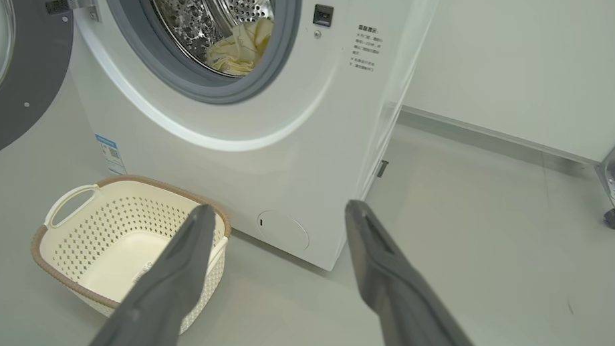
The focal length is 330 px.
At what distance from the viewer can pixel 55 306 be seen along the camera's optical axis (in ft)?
1.761

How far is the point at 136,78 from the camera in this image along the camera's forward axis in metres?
0.552

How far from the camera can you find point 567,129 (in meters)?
0.929

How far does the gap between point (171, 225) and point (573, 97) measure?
1.018 metres

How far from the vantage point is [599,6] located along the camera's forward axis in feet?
2.472

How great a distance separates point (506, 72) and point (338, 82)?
2.331 feet

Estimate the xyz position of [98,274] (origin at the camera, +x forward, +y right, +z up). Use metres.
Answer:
(0.584, -0.390, -0.191)

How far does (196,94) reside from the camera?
0.518 metres

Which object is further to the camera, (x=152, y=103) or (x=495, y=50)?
(x=495, y=50)

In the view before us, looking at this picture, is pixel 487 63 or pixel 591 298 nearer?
pixel 591 298

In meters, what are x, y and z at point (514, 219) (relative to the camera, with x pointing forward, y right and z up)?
(0.839, 0.498, -0.112)

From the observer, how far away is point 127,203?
2.032 ft

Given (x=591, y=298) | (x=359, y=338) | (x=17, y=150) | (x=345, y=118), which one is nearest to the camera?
(x=345, y=118)

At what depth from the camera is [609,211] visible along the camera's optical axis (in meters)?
0.863

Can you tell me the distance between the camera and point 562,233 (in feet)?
2.709

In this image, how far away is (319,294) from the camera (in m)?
0.621

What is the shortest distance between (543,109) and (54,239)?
1150 millimetres

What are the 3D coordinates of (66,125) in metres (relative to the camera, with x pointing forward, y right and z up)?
(0.938, -0.732, 0.144)

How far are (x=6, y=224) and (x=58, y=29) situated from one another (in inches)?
18.37

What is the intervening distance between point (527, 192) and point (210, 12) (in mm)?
917

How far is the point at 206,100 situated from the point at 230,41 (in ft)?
0.693

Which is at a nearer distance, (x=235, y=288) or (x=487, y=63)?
(x=235, y=288)

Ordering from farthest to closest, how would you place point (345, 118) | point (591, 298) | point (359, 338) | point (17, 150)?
point (17, 150) > point (591, 298) > point (359, 338) > point (345, 118)
